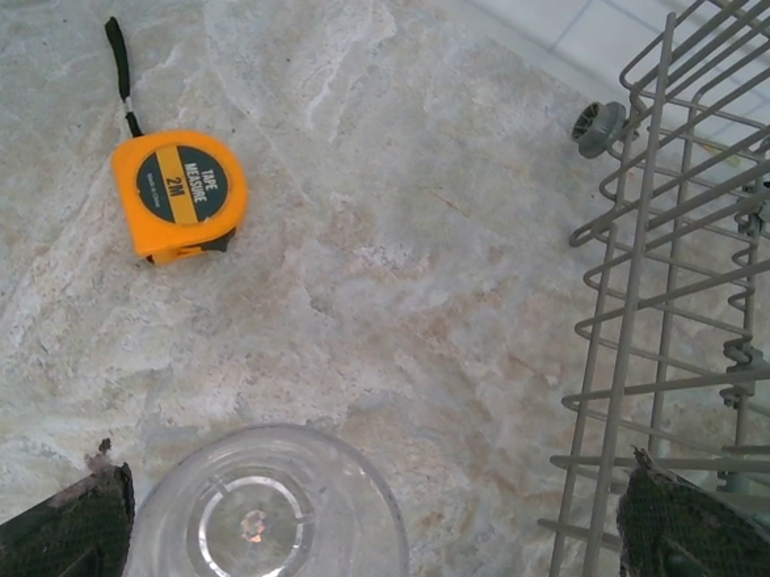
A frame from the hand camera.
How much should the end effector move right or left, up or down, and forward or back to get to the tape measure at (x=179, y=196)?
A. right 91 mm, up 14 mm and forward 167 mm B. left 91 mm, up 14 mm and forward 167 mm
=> B
